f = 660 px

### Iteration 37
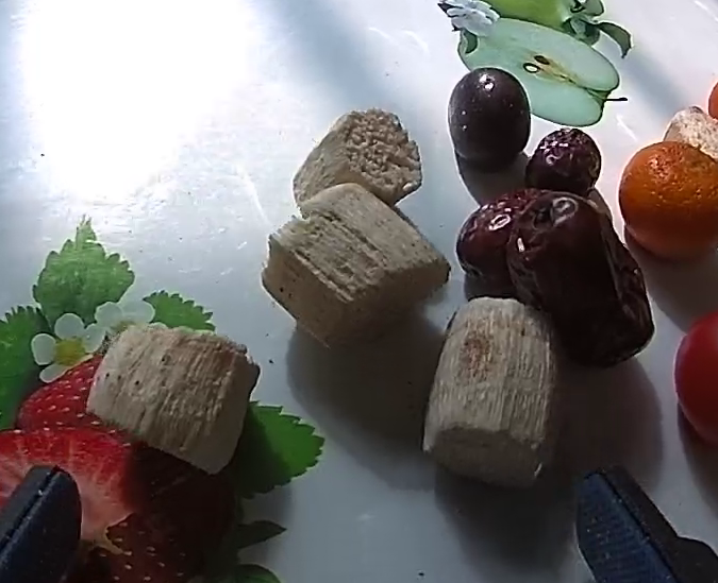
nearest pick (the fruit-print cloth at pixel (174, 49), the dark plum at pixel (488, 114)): dark plum
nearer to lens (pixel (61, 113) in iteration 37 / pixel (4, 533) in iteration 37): pixel (4, 533) in iteration 37

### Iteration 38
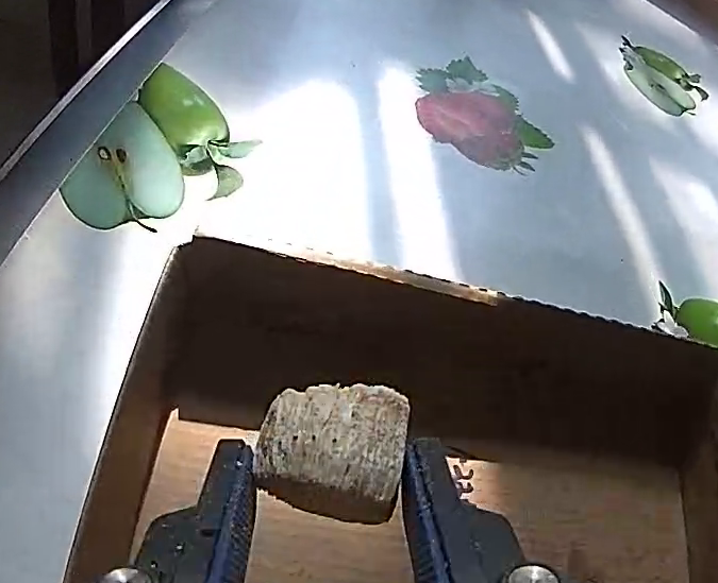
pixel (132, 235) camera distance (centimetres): 22
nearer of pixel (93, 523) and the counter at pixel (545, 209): pixel (93, 523)
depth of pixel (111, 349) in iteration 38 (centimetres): 20
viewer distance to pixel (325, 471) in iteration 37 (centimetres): 13

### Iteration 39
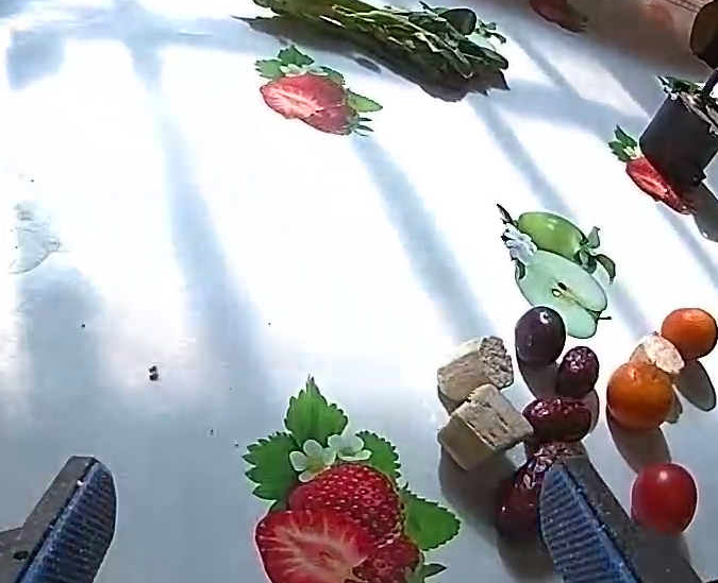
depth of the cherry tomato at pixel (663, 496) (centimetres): 24
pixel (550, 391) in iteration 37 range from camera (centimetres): 11

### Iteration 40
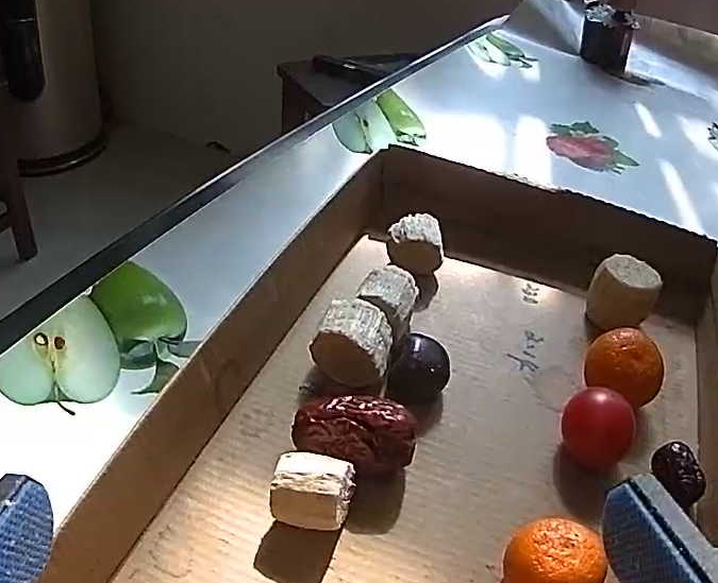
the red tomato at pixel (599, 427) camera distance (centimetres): 23
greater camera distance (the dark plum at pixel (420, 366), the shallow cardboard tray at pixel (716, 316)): shallow cardboard tray
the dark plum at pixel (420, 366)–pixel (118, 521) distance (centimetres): 13
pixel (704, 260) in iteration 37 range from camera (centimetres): 17
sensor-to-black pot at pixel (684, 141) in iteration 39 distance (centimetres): 44
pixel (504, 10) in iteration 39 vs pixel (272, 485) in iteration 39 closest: pixel (272, 485) in iteration 39
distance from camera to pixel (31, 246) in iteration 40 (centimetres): 149
